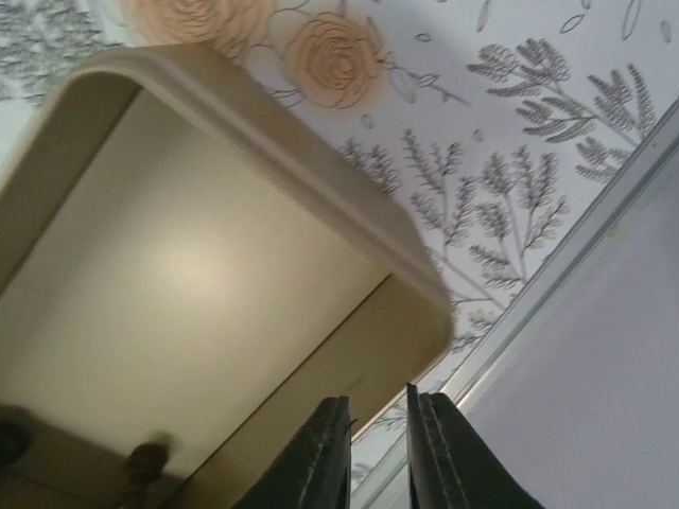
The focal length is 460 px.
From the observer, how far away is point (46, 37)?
134 millimetres

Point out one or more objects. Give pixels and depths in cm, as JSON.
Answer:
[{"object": "tan box", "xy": [193, 265], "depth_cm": 16.5}]

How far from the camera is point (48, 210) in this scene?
0.15 m

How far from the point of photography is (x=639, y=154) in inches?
6.10

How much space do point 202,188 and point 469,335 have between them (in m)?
0.12

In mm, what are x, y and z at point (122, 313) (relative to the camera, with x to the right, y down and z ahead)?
(-78, 21, 172)

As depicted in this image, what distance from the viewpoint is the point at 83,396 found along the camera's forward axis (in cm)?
18.6

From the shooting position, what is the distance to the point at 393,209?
0.15 metres

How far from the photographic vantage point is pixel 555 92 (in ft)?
0.47

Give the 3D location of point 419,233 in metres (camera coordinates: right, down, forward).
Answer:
(0.029, -0.007, 0.163)

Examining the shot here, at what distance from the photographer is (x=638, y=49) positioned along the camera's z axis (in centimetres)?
13.9

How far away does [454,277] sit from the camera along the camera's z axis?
17.3 cm

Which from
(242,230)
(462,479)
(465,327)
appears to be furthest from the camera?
(465,327)

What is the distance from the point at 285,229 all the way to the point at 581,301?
0.13m

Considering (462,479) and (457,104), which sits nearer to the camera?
(462,479)

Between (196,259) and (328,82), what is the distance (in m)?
0.07

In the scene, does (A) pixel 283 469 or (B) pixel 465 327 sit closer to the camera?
(A) pixel 283 469

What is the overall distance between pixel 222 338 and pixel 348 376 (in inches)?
2.14
